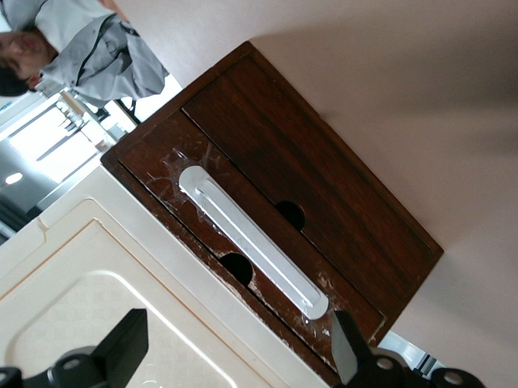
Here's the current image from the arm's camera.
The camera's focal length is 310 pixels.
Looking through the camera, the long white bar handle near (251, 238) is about 29 cm away.
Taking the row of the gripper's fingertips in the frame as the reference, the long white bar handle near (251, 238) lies above it.
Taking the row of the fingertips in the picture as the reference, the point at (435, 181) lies above it.
